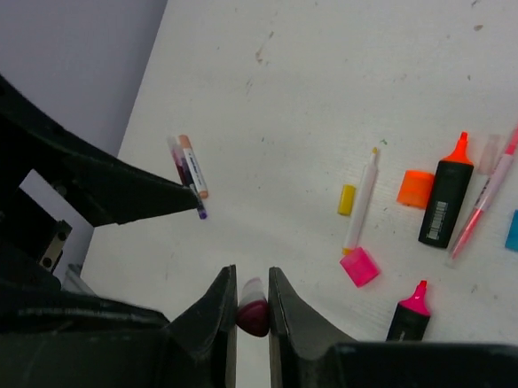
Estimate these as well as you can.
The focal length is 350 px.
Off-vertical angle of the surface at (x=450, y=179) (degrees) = 84
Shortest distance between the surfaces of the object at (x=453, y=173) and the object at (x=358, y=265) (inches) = 1.8
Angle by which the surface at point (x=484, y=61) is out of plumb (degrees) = 90
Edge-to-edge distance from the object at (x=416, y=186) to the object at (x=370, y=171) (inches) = 1.2
